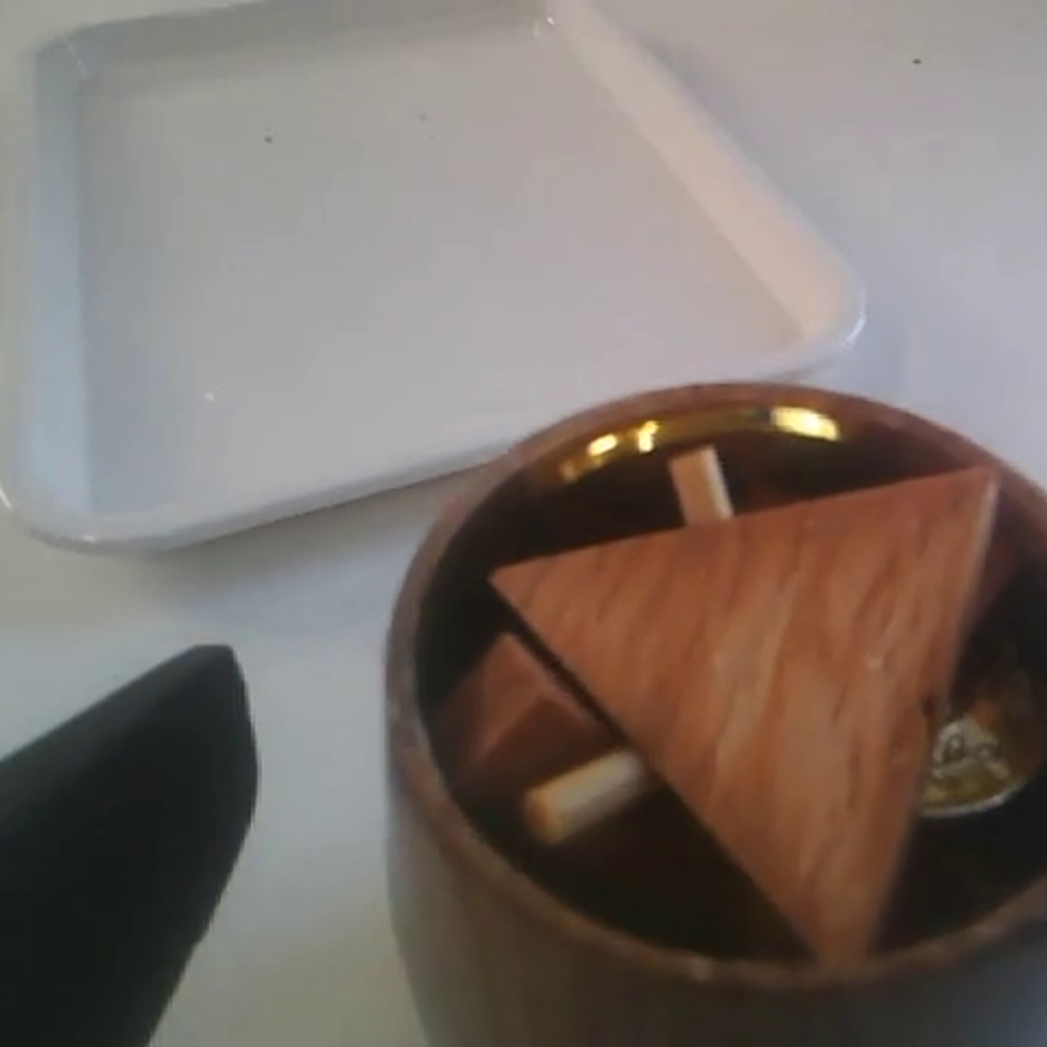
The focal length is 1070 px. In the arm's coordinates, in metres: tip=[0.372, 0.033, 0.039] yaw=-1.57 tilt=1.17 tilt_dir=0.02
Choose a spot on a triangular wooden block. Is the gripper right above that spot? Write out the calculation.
Triangular wooden block: pixel (792, 657)
Where the gripper would land: (693, 780)
Error right in the picture: about 0.008 m
Error up in the picture: about -0.010 m, ignoring height (the point only appears above the landing spot because of the viewpoint)
Picture right, in the arm's axes = (cos(yaw), sin(yaw)) = (cos(-1.57), sin(-1.57)) = (0.001, -1.000)
Picture up, in the arm's axes = (-sin(yaw), cos(yaw)) = (1.000, 0.001)
Move = error right * picture right + error up * picture up = 0.008 * (0.001, -1.000) + (-0.010) * (1.000, 0.001) = (-0.010, -0.008) m
Target = tip + move = (0.372, 0.033) + (-0.010, -0.008) = (0.362, 0.025) m
Distance to move = sqrt((-0.010)^2 + (-0.008)^2) = 0.013 m
Lined up (within 0.02 m)? 0.013 < 0.02, so yes
